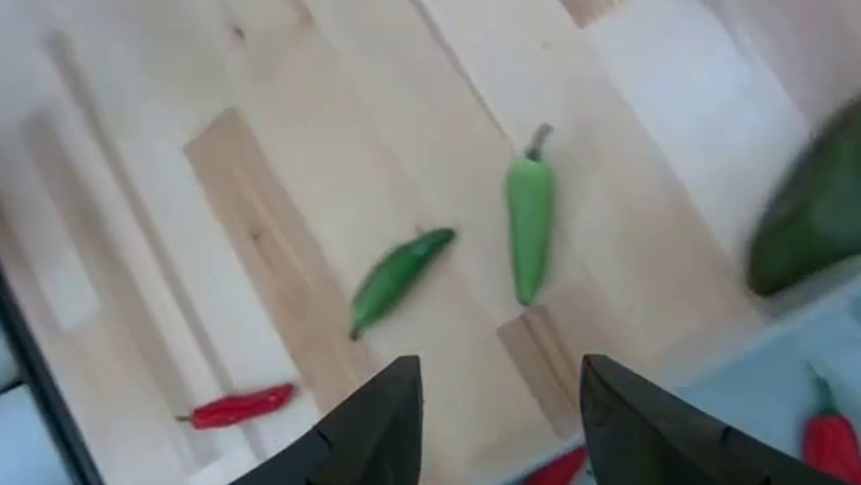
**Question:** fingertips to the small red chili at (829, 446), forward component along the gripper's pointing direction only in metres?
**Answer:** 0.053 metres

**Question:** gripper to the small red chili at (829, 446): go left or go right?
**Answer:** right

**Question:** Need the vertical delta between the gripper's pointing axis and the small red chili at (829, 446) in gripper coordinates. [metres]
**Answer:** down by 0.054 metres

